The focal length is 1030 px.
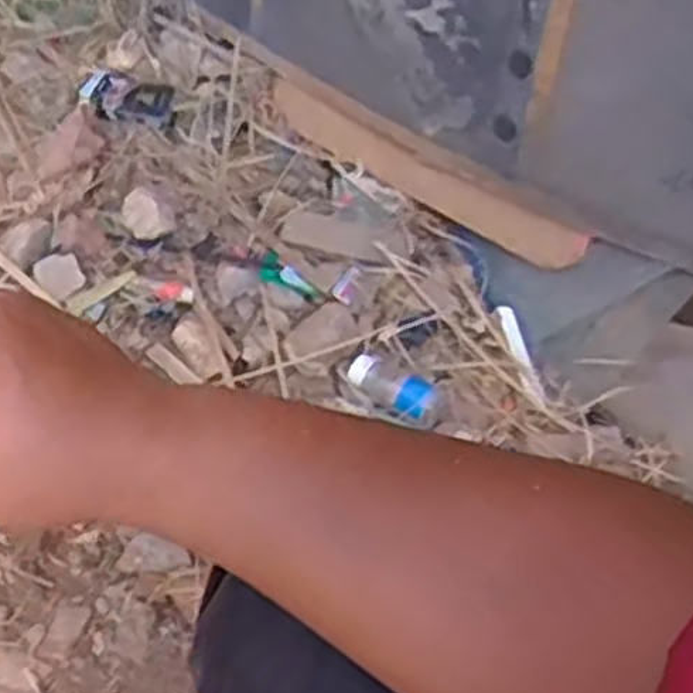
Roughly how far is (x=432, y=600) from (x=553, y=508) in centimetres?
5.3

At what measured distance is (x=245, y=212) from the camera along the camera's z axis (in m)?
1.138

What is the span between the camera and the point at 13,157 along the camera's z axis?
3.824 feet

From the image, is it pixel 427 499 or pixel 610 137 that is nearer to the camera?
pixel 427 499

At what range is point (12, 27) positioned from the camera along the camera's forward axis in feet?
4.249

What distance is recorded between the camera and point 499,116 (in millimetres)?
1004

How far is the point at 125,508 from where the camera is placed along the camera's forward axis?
367 mm

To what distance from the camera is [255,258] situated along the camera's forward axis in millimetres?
1120

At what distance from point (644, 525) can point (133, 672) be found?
58.5 centimetres

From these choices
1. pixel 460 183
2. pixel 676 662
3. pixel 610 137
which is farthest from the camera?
pixel 460 183

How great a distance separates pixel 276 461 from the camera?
0.367 metres

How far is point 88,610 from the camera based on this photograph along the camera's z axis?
87.4 centimetres

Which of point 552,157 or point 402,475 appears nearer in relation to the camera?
point 402,475

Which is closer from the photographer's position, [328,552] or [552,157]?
[328,552]

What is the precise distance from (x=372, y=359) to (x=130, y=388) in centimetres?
67.2

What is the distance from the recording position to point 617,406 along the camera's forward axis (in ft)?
3.416

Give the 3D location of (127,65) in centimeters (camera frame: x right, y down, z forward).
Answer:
(-26.4, -33.7, 123.2)

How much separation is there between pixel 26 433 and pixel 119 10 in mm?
1086

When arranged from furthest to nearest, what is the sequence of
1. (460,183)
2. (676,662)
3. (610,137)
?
(460,183) → (610,137) → (676,662)

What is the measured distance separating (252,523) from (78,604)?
0.573m

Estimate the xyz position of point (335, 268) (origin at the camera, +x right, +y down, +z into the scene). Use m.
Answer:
(-0.013, -0.083, 1.103)

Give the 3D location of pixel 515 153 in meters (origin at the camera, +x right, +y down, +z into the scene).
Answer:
(0.159, -0.183, 1.011)

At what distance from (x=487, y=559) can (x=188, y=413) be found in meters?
0.118
